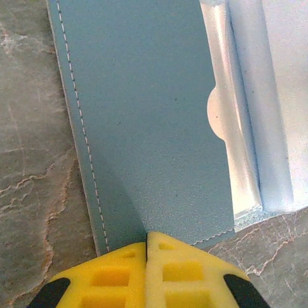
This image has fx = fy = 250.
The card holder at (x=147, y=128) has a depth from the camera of 9.3 cm.
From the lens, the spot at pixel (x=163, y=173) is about 9.6 cm away.
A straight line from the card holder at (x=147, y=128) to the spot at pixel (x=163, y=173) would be 1.8 cm long.
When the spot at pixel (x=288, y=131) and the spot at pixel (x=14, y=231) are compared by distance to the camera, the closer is the spot at pixel (x=14, y=231).
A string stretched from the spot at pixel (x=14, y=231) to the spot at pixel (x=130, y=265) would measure 4.0 cm.
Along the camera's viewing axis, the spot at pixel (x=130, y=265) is 6.9 cm out.
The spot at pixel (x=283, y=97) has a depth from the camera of 11.5 cm.
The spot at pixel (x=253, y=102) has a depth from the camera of 11.4 cm.
